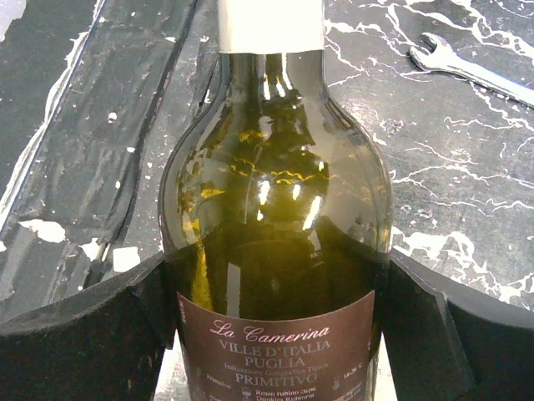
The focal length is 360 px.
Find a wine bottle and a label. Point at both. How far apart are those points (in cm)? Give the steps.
Wine bottle: at (275, 198), depth ≈ 8.7 cm
Label: at (254, 359), depth ≈ 9.6 cm
Gap across the image ≈ 4.3 cm
Depth gap = 9.6 - 8.7 = 0.9 cm
Total distance = √(gap across the image² + depth gap²) = √(4.3² + 0.9²) = 4.4 cm
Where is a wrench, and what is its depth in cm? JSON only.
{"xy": [440, 60], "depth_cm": 29.2}
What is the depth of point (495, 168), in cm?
27.7
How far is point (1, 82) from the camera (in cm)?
25.7
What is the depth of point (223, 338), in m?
0.097
